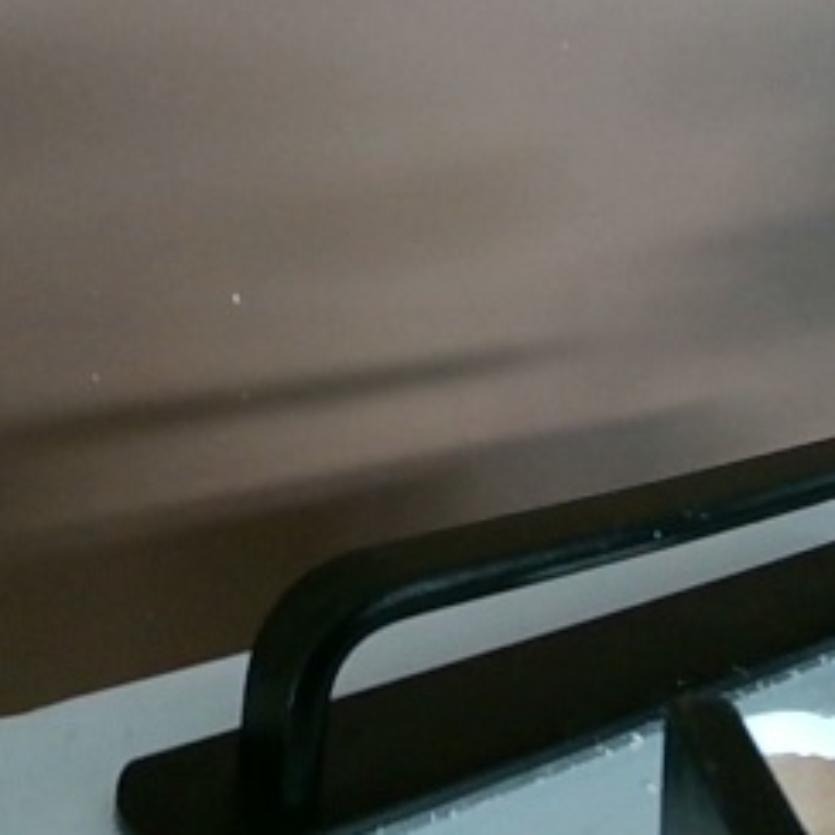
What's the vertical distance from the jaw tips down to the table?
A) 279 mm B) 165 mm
B
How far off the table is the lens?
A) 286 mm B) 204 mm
A
